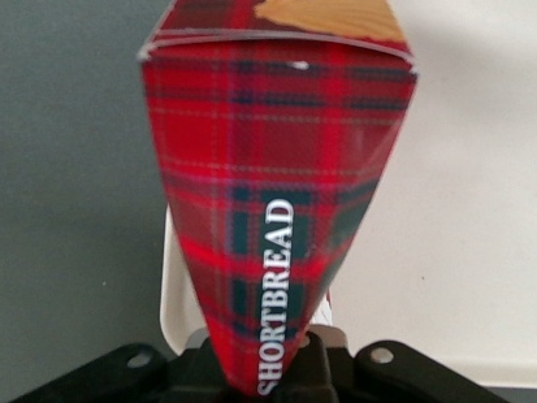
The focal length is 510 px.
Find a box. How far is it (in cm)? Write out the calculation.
Position in the image: (280, 156)
Opposite edges: (145, 91), (372, 196)
Apparent size = sqrt((372 - 145)**2 + (196 - 91)**2) = 250 px
Physical size ~ 3.9 cm
Distance from the camera = focal length * physical size / apparent size = 510 * 3.9 / 250 = 8.0 cm
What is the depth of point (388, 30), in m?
0.077
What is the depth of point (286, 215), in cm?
7.9
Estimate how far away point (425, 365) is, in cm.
10.5
